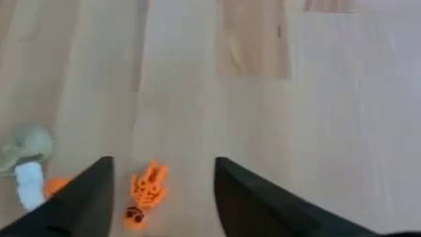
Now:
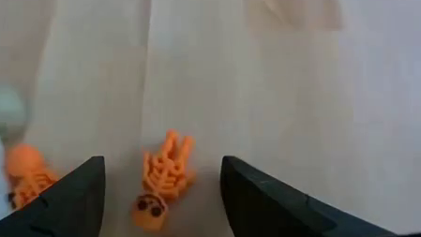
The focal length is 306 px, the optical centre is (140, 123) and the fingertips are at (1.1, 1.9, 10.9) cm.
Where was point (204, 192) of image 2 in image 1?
[175, 204]
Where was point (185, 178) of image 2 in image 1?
[160, 195]
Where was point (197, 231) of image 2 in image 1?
[169, 231]
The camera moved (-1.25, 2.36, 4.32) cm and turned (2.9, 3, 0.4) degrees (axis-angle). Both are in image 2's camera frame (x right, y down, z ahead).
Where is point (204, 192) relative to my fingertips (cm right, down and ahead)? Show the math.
Match in image 1: (175, 204)
Lens distortion: small
Corrected for the turn = (175, 204) rotated by (-2.9, -3, -0.4) degrees = (160, 220)
Parallax in x = 160 - 204 = -44 px
Pixels from centre = 160 - 140 = 20 px
Depth = (focal length * move right - pixels from centre * move ahead) / parallax = (306 * (-1.25) - 20 * 4.32) / (-44) = (-382.5 - 86.4) / (-44) = -468.9 / (-44) = 10.7 cm
Right of the camera = (x - centre x) * depth / focal length = (204 - 140) * 10.7 / 306 = 2.2 cm
Down from the camera = (y - centre y) * depth / focal length = (192 - 123) * 10.7 / 306 = 2.4 cm
From the fingertips = (right, down, depth) - fingertips = (2.2, 2.4, 10.7) - (1.1, 1.9, 10.9) = (1.1, 0.5, -0.2) cm
Between the fingers? yes
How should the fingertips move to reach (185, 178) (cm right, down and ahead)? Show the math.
Match in image 1: (160, 195)
Lens distortion: small
Corrected for the turn = (160, 195) rotated by (-2.9, -3, -0.4) degrees = (145, 211)
Parallax in x = 145 - 185 = -40 px
Pixels from centre = 145 - 140 = 5 px
Depth = (focal length * move right - pixels from centre * move ahead) / parallax = (306 * (-1.25) - 5 * 4.32) / (-40) = (-382.5 - 21.6) / (-40) = -404.1 / (-40) = 10.1 cm
Right of the camera = (x - centre x) * depth / focal length = (185 - 140) * 10.1 / 306 = 1.5 cm
Down from the camera = (y - centre y) * depth / focal length = (178 - 123) * 10.1 / 306 = 1.8 cm
From the fingertips = (right, down, depth) - fingertips = (1.5, 1.8, 10.1) - (1.1, 1.9, 10.9) = (0.4, -0.1, -0.8) cm
Between the fingers? yes
